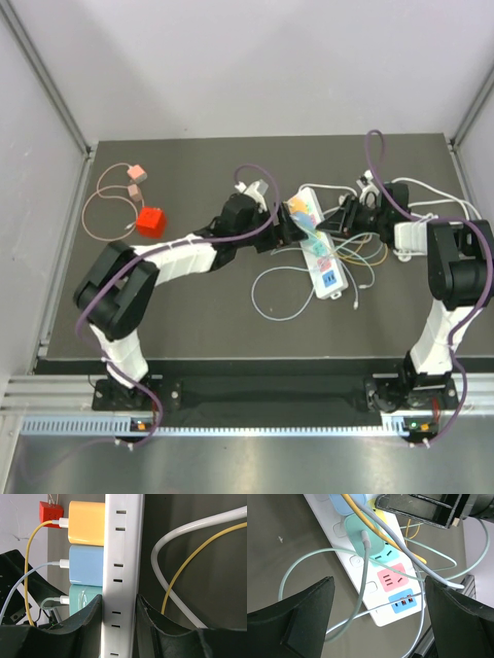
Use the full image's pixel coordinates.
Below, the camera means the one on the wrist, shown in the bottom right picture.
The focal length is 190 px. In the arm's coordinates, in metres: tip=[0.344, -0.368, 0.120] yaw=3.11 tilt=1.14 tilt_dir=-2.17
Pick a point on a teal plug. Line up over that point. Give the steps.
Teal plug: at (365, 535)
Spot straight below the gripper: (314, 574)
Error right in the picture: about 0.001 m
Error up in the picture: about 0.038 m
Picture right, in the arm's axes = (cos(yaw), sin(yaw)) = (cos(3.11), sin(3.11)) = (-1.000, 0.032)
Picture up, in the arm's axes = (-sin(yaw), cos(yaw)) = (-0.032, -1.000)
Move = error right * picture right + error up * picture up = 0.001 * (-1.000, 0.032) + 0.038 * (-0.032, -1.000) = (-0.002, -0.038) m
New position = tip + move = (0.344, -0.368) + (-0.002, -0.038) = (0.342, -0.406) m
Distance to move = sqrt((-0.002)^2 + (-0.038)^2) = 0.038 m
Lined up before moving (within 0.02 m)? 0.038 >= 0.02, so no
